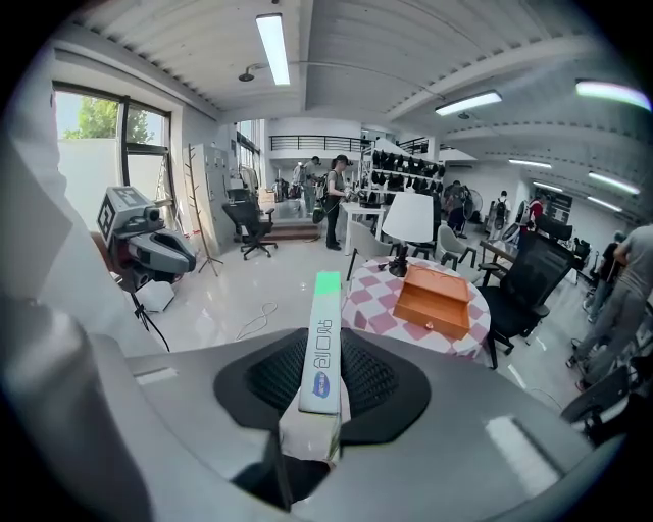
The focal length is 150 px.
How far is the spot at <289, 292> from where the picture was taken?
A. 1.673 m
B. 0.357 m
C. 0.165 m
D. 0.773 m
A
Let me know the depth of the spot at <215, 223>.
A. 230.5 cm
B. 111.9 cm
A
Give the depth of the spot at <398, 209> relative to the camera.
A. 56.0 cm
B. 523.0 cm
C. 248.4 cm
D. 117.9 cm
A
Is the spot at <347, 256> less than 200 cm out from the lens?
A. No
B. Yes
A
